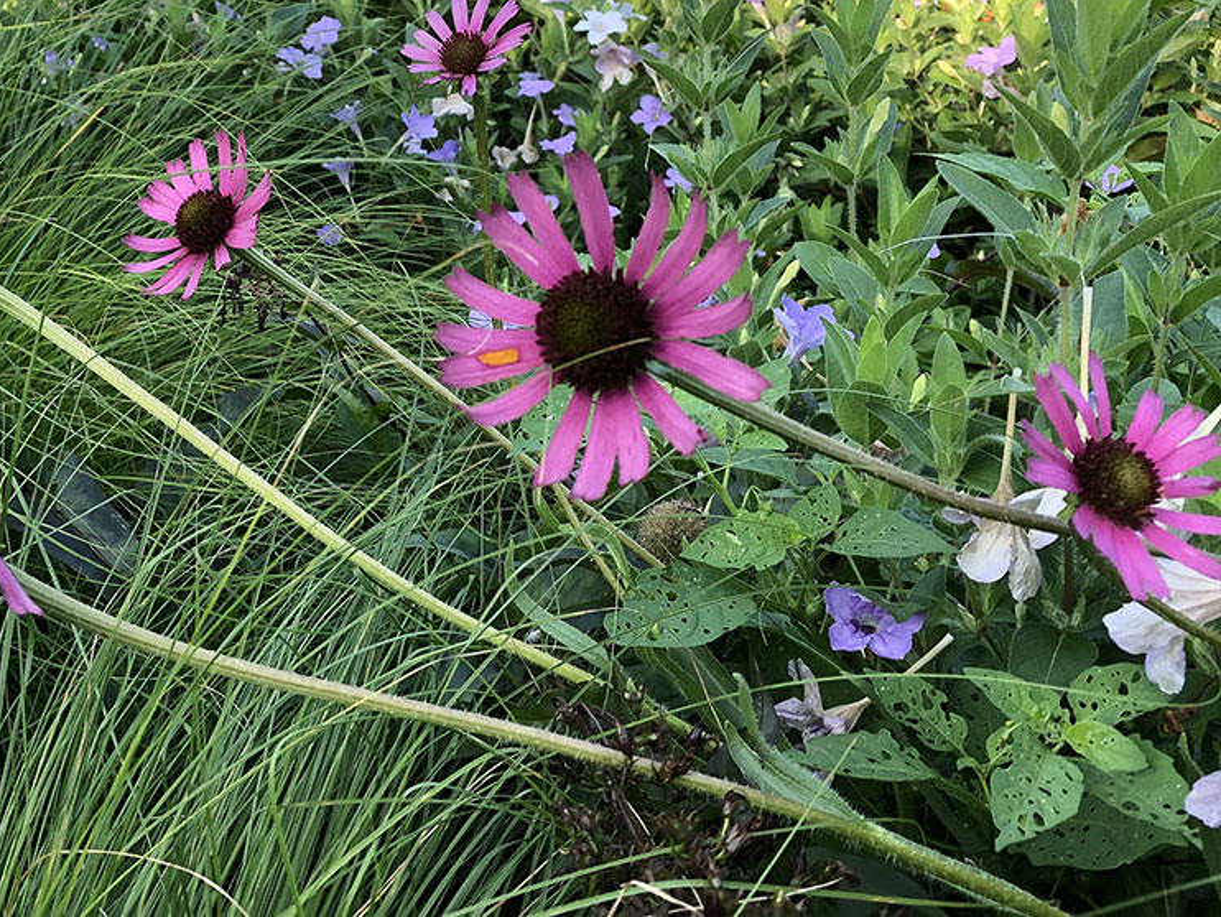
Camera-to-curved petal at (593, 211) range? Use millimetres. Return JSON.
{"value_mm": 437}
Camera-to-leaf with holes at (1096, 840) range? Use millimetres. Return JSON.
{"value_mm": 504}
Camera-to-pink coneflower at (599, 328) range? Use millimetres. Return JSON.
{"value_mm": 437}
Camera-to-green leaf at (680, 608) range? Use millimetres. Return JSON.
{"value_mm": 533}
Camera-to-flower center disc at (594, 330) range? Use millimetres. Return JSON.
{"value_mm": 437}
